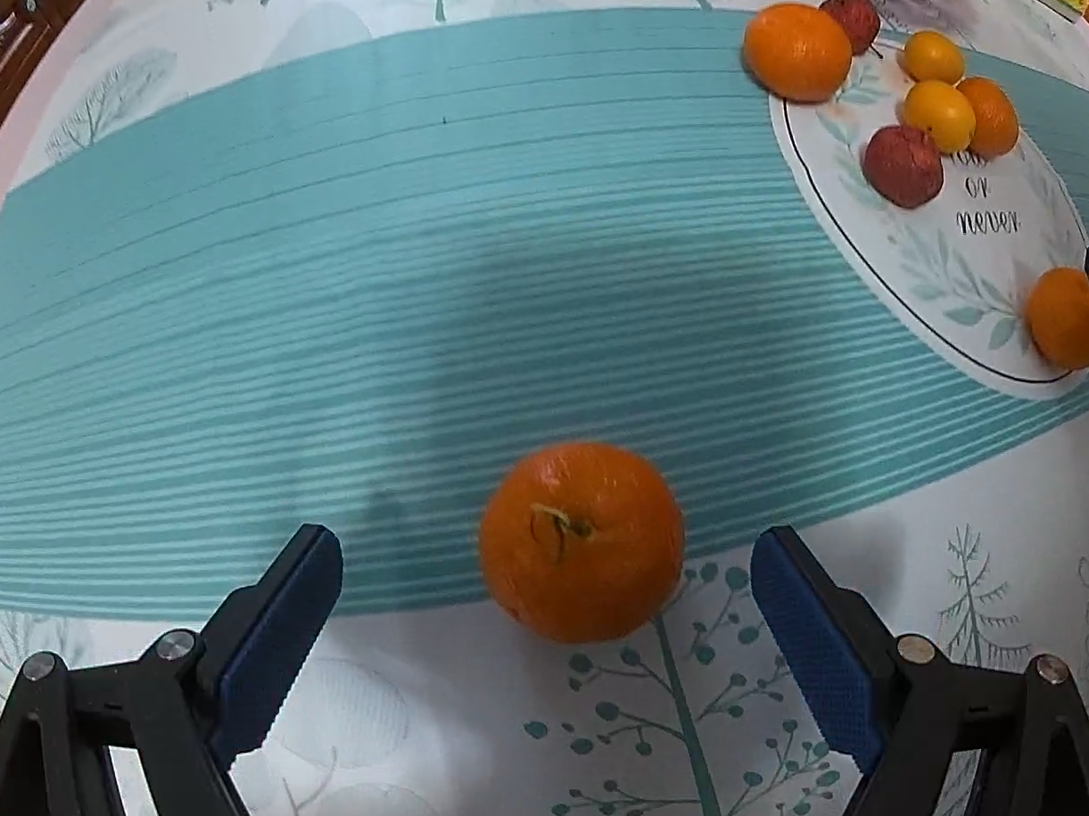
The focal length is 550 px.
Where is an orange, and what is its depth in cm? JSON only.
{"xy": [580, 529], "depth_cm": 10.1}
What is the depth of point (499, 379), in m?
0.15
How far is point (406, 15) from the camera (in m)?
0.21
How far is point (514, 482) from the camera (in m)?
0.11
